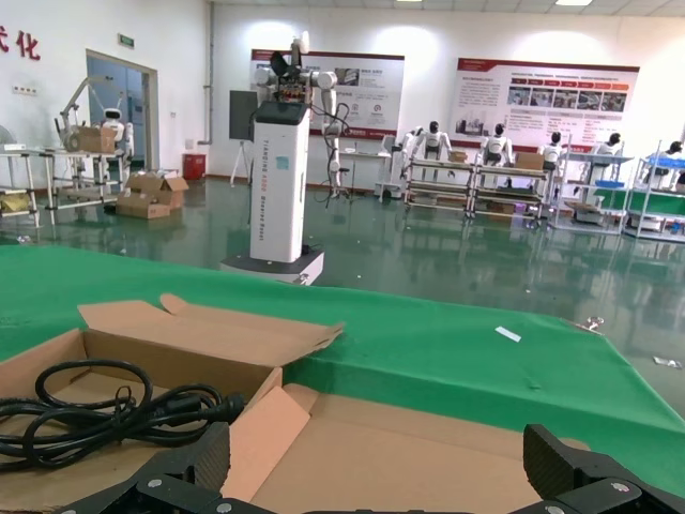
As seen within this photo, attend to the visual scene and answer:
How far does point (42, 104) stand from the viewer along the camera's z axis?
4.662 metres

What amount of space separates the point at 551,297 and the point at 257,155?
2.377m

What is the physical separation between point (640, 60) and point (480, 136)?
224.3 centimetres

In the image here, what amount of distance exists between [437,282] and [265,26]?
523.7cm

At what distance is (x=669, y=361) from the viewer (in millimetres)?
2347

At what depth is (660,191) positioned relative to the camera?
4.998 meters

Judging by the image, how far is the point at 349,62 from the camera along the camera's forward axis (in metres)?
6.258

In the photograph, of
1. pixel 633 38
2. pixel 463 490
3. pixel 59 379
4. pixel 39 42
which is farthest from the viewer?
pixel 633 38

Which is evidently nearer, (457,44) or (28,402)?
(28,402)

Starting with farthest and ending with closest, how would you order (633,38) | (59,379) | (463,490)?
1. (633,38)
2. (59,379)
3. (463,490)

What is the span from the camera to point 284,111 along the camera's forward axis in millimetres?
2461

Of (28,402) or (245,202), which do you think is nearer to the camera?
(28,402)

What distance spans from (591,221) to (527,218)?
2.671 feet

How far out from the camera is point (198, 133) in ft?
22.668

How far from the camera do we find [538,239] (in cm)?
495.4

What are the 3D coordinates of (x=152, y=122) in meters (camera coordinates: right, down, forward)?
(-2.848, -2.029, 6.169)

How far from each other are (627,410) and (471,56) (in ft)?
21.382

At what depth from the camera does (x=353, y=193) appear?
261.15 inches

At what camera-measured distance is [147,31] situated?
5.747 m

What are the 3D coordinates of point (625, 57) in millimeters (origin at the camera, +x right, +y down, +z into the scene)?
(3808, -2744, 5621)

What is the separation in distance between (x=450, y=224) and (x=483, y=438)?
202.96 inches

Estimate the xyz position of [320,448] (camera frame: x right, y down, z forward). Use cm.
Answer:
(-2.2, 17.3, 38.4)

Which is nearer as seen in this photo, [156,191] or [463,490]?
[463,490]
